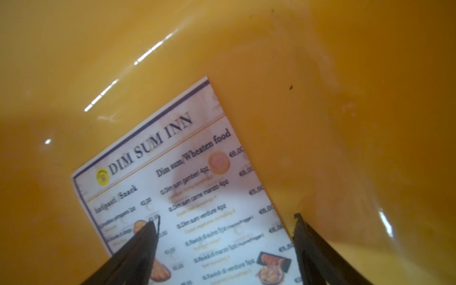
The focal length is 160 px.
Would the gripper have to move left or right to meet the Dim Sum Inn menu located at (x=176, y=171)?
Left.
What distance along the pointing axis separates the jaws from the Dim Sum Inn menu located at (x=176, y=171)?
24 millimeters.
